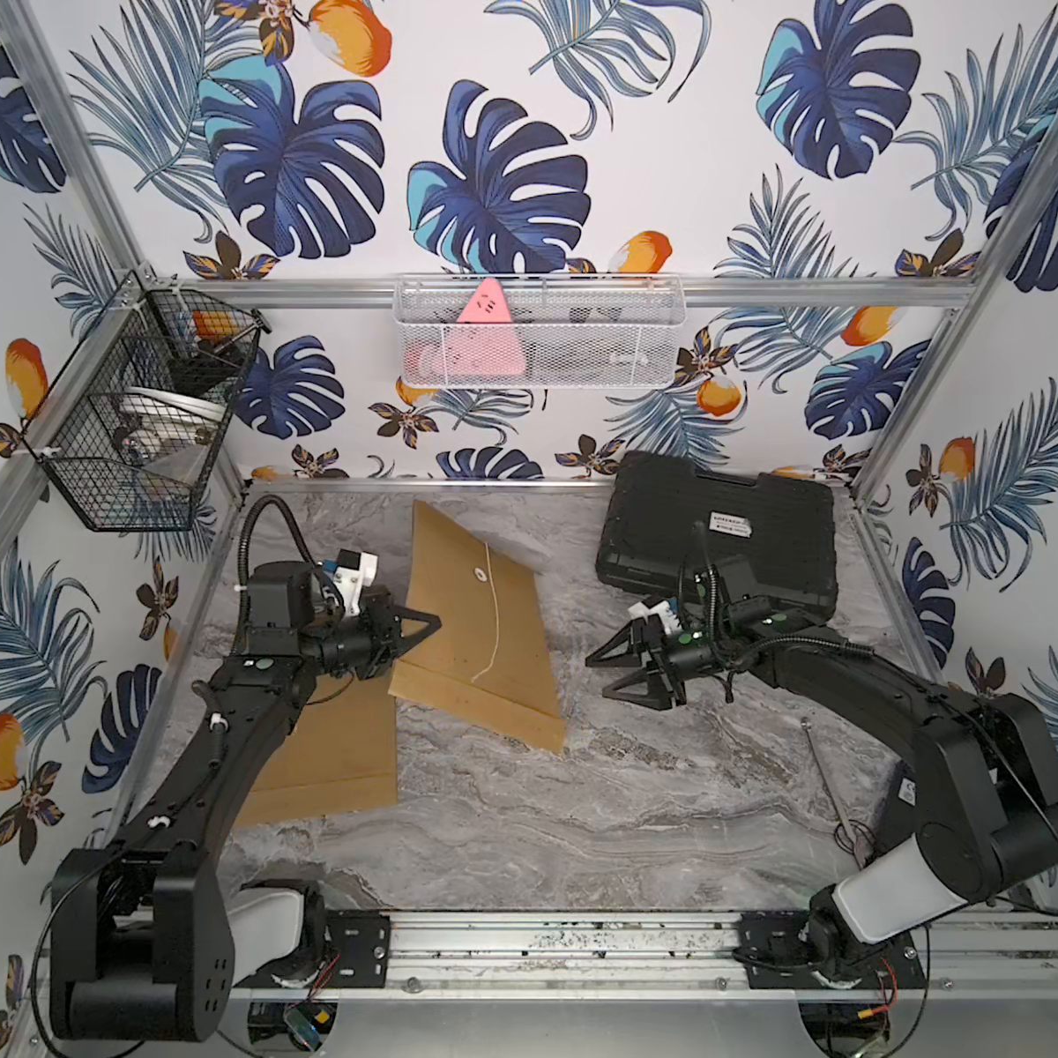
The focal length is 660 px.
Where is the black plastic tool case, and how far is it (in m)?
(766, 538), 1.068 m
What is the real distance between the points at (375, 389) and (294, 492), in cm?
27.0
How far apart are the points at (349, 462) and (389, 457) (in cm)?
7.9
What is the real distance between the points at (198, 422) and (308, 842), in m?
0.548
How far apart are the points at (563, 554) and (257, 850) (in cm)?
64.0
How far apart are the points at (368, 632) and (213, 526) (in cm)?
64.6
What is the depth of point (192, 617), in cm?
111.8
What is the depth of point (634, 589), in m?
1.065
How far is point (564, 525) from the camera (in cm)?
118.6
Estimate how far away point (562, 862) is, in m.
0.828
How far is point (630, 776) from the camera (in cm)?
89.8
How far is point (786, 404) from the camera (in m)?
1.140
